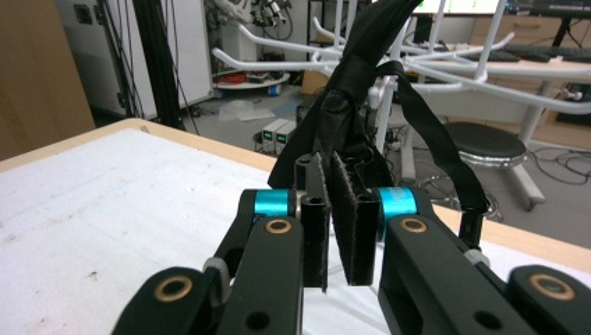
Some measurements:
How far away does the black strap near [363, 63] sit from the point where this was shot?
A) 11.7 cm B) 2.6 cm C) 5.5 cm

A)

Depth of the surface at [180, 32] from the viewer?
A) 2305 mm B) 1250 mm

A)

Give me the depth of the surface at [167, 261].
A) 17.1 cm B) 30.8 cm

B)

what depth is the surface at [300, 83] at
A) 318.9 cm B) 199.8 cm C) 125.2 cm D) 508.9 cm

A)

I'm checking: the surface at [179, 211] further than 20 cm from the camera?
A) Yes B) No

A)

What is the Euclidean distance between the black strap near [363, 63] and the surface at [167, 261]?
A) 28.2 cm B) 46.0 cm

A)

